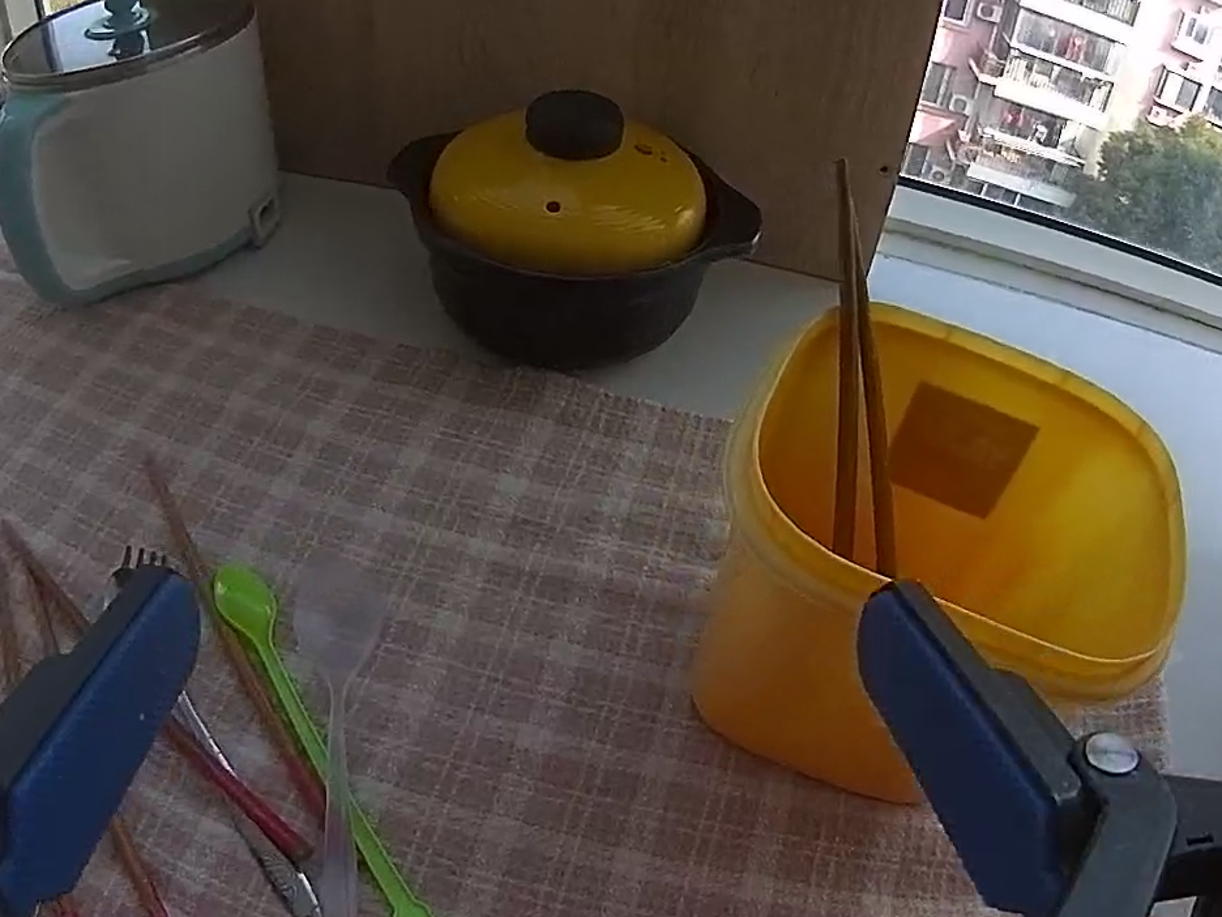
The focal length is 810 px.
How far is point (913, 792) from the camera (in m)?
0.235
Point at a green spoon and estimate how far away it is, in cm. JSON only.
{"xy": [242, 596], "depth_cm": 31.2}
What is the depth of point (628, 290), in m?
0.369
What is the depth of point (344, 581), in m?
0.324
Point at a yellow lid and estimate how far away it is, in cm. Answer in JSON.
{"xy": [562, 190], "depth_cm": 37.7}
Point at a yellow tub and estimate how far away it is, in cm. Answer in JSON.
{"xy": [1033, 490], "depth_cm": 24.7}
